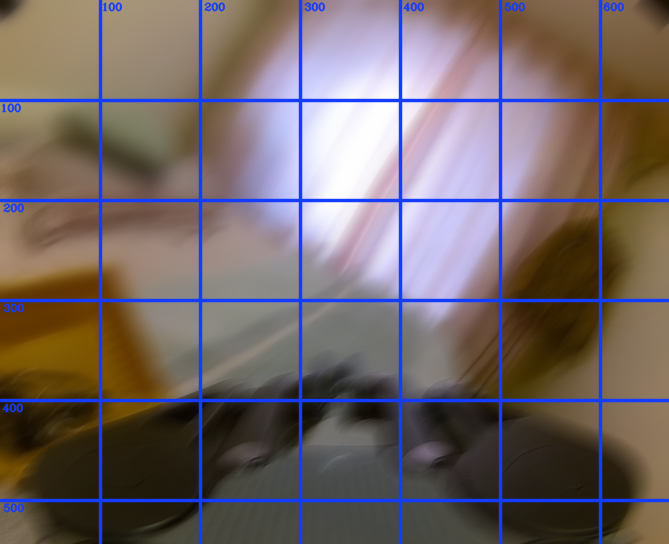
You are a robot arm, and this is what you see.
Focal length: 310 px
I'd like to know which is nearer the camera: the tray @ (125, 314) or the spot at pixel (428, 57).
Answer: tray @ (125, 314)
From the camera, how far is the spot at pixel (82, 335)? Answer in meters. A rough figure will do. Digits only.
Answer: 0.3
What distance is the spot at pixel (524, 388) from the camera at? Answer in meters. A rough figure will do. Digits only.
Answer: 1.7
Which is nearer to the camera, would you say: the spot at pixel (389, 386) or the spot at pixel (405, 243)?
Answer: spot at pixel (389, 386)
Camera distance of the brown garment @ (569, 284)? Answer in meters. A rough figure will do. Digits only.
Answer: 1.4
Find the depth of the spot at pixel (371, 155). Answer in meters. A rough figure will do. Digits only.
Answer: 1.8
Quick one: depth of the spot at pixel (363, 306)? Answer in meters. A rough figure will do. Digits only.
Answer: 1.1
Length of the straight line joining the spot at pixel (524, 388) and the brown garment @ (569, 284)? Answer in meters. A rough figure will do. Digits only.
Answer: 0.7
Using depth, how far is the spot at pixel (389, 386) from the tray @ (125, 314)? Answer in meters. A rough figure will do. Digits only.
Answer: 0.4
